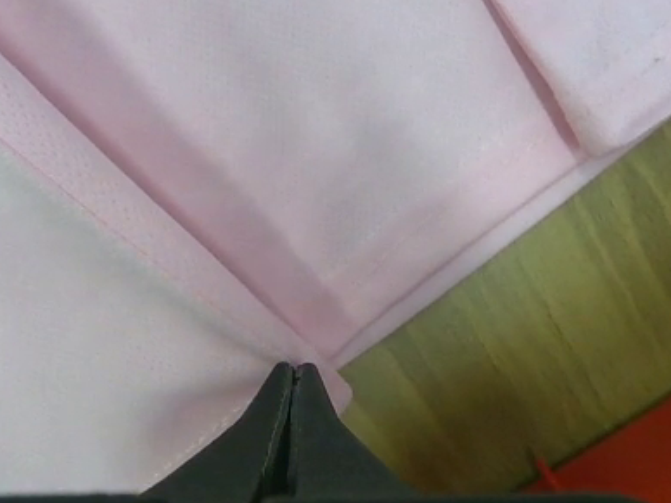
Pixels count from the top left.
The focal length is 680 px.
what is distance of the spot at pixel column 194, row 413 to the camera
174 millimetres.
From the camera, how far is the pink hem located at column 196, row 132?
166 millimetres.
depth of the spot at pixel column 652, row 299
190 millimetres.
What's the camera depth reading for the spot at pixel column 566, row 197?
178 millimetres.
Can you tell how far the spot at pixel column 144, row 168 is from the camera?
167 millimetres.
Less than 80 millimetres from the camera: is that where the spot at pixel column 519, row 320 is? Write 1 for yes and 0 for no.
0
